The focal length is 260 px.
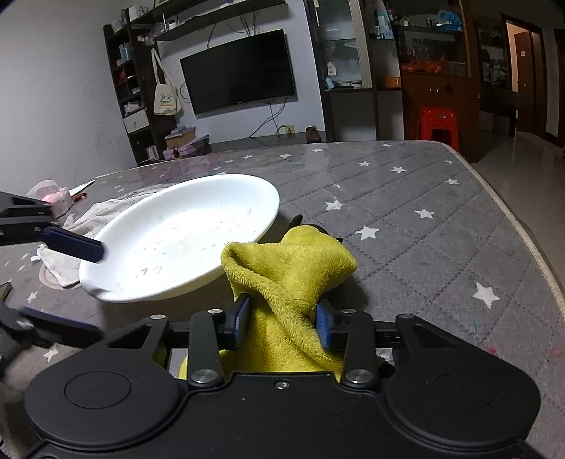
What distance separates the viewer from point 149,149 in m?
2.518

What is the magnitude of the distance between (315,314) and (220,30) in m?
2.693

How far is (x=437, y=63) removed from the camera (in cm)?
164.1

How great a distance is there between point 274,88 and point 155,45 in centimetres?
144.8

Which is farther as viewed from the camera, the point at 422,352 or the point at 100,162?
the point at 100,162

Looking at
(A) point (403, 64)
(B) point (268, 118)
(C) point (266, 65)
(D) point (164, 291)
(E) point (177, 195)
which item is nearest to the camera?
(D) point (164, 291)

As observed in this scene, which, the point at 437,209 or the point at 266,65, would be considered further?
the point at 266,65

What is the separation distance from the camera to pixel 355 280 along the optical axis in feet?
0.667

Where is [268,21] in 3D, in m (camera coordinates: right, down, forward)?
(-0.124, -1.863, 1.750)

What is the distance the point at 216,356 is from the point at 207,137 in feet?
9.201

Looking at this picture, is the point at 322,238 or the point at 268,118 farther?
the point at 268,118

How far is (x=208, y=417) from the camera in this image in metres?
0.041

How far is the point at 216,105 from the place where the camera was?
91.38 inches

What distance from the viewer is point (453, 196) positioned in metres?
0.285

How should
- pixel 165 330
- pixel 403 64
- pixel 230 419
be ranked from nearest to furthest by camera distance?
pixel 230 419 < pixel 165 330 < pixel 403 64

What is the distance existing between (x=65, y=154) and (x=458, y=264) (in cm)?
268.2

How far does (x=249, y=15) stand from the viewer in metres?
1.742

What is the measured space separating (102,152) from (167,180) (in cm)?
230.5

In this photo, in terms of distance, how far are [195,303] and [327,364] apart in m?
0.142

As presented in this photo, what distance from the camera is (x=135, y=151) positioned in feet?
8.185

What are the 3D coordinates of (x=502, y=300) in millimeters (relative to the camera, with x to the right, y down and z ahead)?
(171, 52, 147)

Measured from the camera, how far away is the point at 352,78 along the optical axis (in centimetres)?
163.0

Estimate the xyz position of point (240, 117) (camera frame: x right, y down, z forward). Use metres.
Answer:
(-0.414, -1.135, 2.376)
